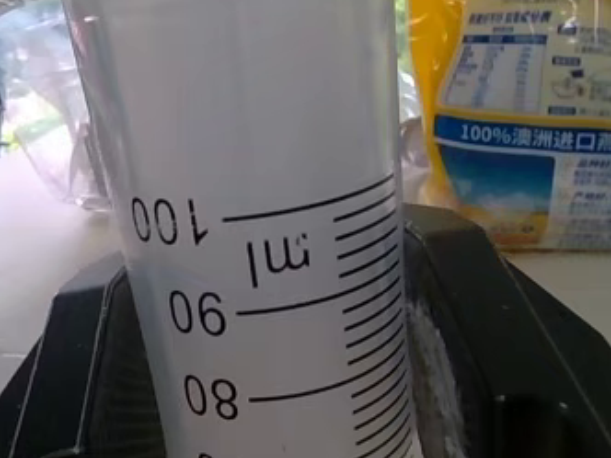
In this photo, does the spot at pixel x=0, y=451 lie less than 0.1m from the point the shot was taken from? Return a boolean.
true

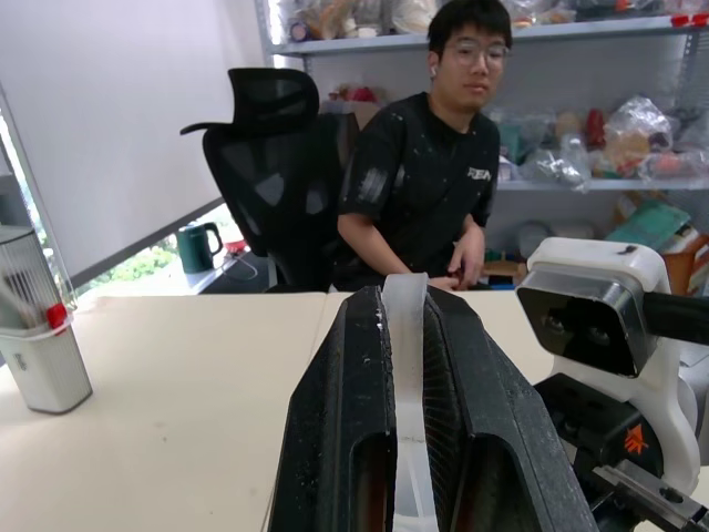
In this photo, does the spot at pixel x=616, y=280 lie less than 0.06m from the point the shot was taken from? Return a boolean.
false

